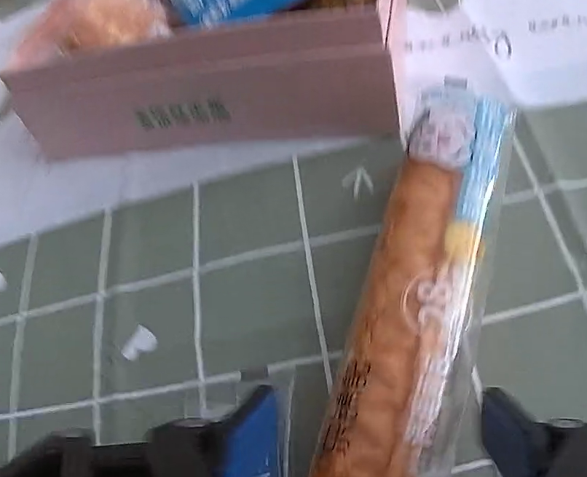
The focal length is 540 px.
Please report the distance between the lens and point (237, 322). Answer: That's 21 cm.
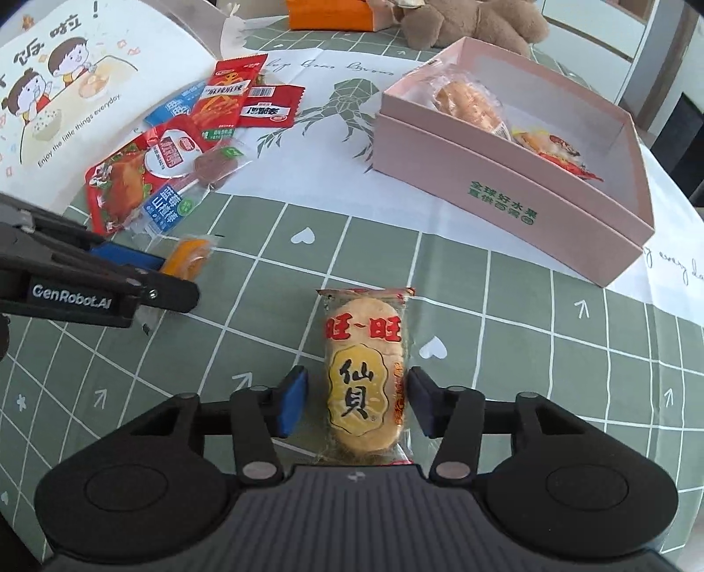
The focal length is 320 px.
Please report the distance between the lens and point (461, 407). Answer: That's 8 cm.
